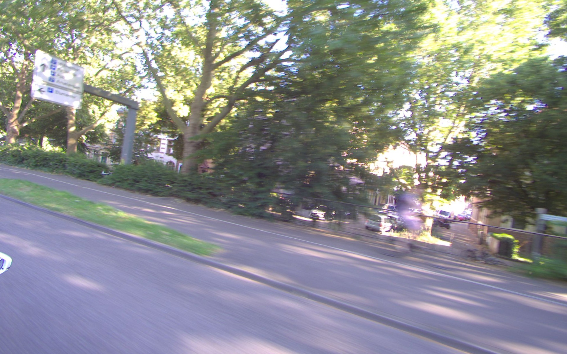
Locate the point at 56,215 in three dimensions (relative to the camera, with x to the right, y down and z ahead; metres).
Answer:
(-5.95, 0.77, 7.60)

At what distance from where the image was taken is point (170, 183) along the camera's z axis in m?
13.2

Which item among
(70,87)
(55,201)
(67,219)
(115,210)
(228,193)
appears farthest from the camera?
(70,87)

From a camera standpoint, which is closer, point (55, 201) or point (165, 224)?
point (165, 224)

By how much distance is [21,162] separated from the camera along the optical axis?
2236 centimetres

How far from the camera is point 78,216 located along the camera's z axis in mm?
7449

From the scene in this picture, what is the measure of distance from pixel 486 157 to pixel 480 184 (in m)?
2.31

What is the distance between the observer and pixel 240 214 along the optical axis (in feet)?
36.2

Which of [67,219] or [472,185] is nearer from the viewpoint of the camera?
[67,219]

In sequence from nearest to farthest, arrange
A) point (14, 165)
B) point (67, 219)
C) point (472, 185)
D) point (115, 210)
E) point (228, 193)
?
1. point (67, 219)
2. point (115, 210)
3. point (228, 193)
4. point (472, 185)
5. point (14, 165)

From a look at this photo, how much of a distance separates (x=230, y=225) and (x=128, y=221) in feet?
9.02

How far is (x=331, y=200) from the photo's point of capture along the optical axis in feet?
32.8

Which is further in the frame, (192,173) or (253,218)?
(192,173)

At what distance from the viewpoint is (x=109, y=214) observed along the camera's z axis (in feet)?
26.2

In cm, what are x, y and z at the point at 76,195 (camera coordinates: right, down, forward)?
(-792, 40, 1108)

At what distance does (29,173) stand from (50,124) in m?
26.3

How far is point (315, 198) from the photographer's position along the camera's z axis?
11.4 m

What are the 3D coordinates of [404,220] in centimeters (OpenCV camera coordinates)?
(276, 79, 673)

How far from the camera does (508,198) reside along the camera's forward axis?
16247 millimetres

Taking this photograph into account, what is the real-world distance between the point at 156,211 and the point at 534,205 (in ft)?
64.2

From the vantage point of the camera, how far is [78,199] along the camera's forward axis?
991 centimetres

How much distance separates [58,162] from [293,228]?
18.3m

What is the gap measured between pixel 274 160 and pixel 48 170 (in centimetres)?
1763
